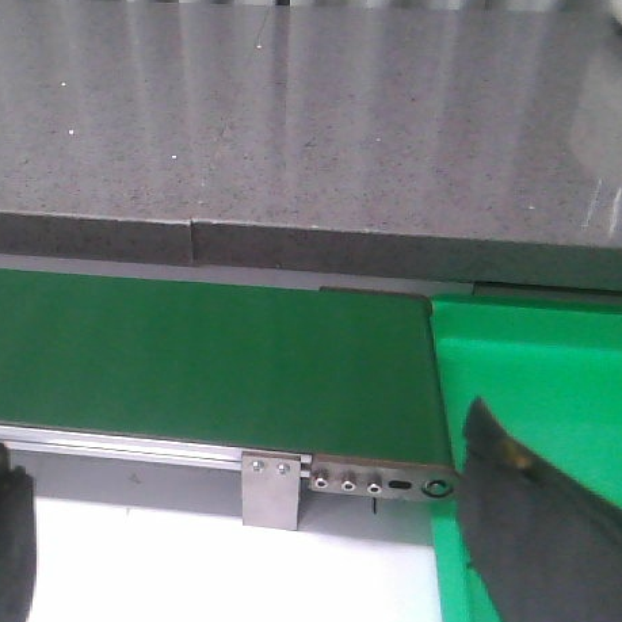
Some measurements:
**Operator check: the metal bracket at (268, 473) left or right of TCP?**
Right.

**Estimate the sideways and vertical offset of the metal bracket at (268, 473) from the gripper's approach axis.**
0.7 in to the right, 6.1 in down.

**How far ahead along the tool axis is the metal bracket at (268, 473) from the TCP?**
8.8 in.

